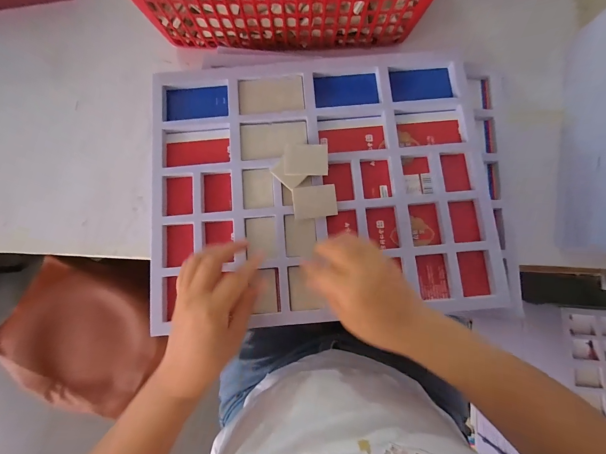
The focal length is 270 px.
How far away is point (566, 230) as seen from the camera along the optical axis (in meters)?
0.399

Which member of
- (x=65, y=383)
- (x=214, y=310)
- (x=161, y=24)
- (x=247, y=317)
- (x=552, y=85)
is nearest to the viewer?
(x=214, y=310)

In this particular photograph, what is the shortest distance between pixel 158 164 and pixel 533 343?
3.122 ft

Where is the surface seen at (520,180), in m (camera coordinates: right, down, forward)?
(0.363, -0.077, 0.459)

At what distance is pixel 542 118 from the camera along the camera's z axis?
0.439 meters

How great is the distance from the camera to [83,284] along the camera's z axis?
593 millimetres

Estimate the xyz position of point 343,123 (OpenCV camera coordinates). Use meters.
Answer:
(0.055, -0.142, 0.376)

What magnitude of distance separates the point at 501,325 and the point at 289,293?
2.855ft

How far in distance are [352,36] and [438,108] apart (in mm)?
181

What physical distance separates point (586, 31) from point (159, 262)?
28.60 inches

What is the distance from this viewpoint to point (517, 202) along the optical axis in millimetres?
464

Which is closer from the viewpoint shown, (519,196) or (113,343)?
(519,196)

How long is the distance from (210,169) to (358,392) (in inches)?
12.45

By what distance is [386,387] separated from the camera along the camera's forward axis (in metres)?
0.298

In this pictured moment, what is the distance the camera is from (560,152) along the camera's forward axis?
415 mm

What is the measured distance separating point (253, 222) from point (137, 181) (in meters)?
0.223

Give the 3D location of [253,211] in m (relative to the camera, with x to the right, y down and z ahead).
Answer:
(-0.063, -0.019, 0.350)

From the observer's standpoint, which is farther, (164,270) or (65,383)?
(65,383)

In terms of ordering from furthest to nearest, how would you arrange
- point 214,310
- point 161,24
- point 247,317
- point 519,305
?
point 161,24 → point 519,305 → point 247,317 → point 214,310

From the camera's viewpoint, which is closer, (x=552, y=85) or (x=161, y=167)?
(x=161, y=167)

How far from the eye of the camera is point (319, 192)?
0.336m

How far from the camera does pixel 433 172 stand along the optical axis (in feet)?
1.184

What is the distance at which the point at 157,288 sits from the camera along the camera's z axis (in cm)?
33.7
